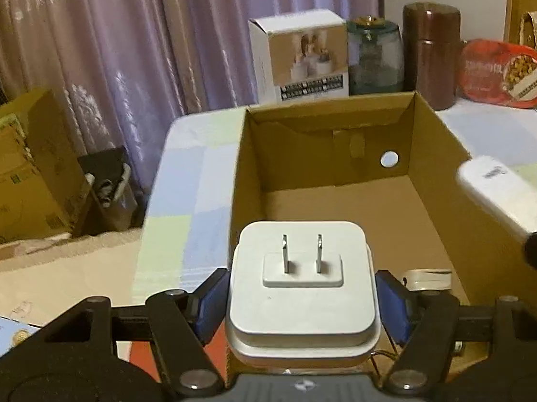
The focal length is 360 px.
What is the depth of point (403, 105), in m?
0.422
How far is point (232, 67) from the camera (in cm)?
143.0
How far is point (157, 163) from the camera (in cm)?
164.5
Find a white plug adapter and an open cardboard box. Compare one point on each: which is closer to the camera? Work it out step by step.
White plug adapter: at (304, 297), depth ≈ 12.4 cm
Open cardboard box: at (433, 134), depth ≈ 38.2 cm
Compare the depths: 12.4 < 38.2
Closer to the camera: white plug adapter
